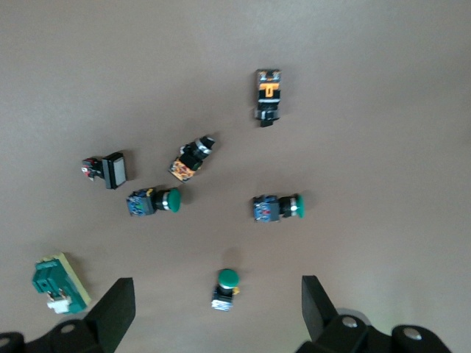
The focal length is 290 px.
- What's the physical length of the switch? In inches, please. Round it. Don't use digits.
- Five inches.
